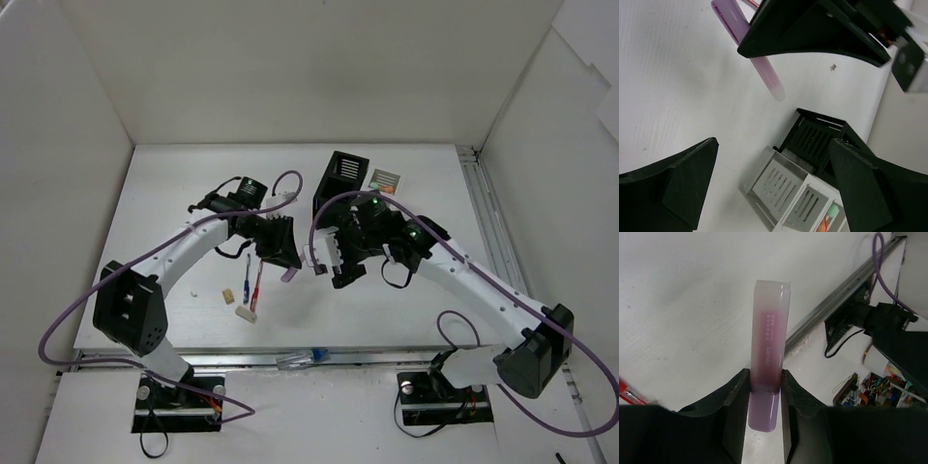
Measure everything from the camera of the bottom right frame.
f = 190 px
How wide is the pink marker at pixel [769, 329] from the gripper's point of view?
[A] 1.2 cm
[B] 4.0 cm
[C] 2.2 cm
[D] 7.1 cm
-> C
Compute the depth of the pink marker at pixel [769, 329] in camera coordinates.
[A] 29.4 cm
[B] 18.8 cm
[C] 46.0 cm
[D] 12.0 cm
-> D
